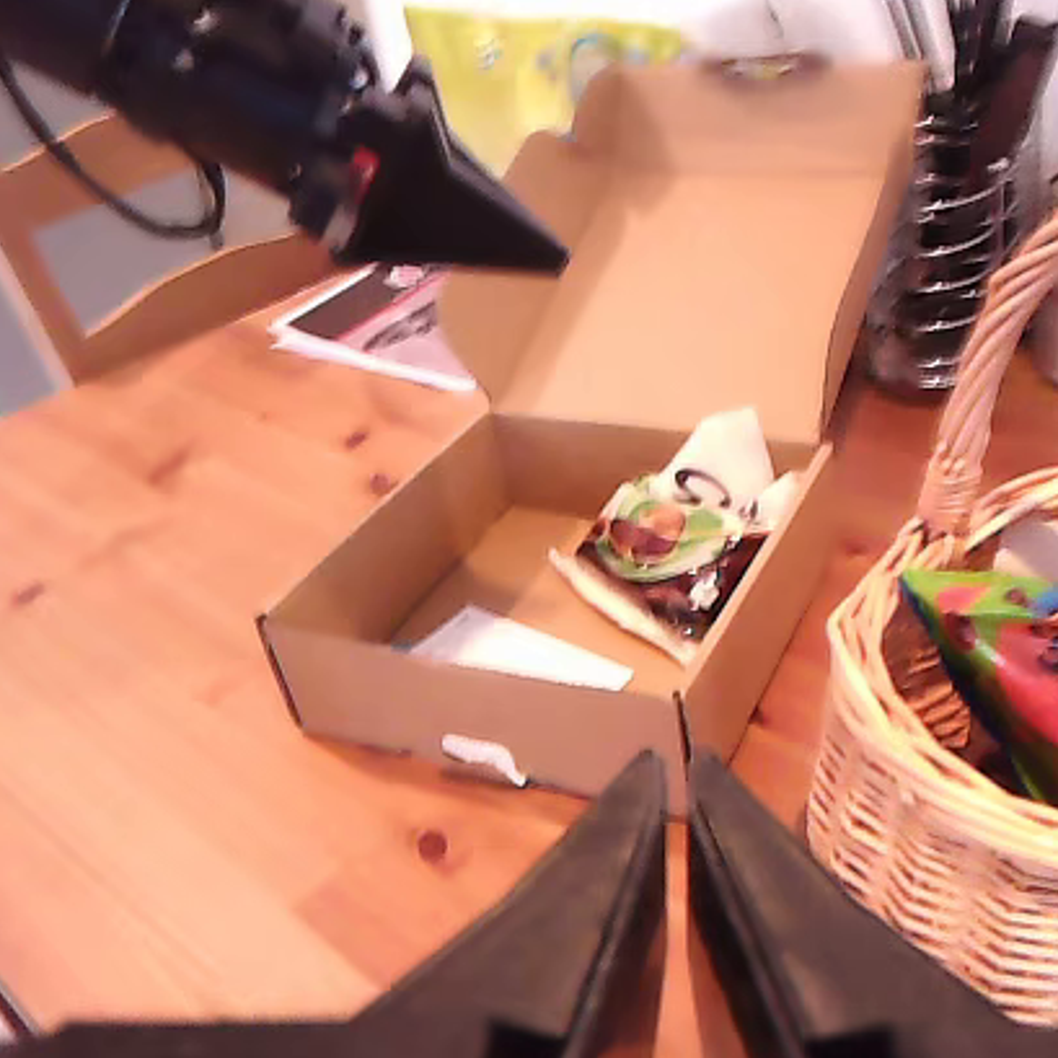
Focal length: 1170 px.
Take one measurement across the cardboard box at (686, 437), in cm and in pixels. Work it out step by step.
True span ≈ 22.4 cm
Edge pixels: (445, 317), (829, 509)
Span in pixels = √((829 − 445)² + (509 − 317)²) = 429 px
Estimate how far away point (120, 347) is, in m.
0.91
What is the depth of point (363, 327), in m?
0.91
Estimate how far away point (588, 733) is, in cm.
45.0
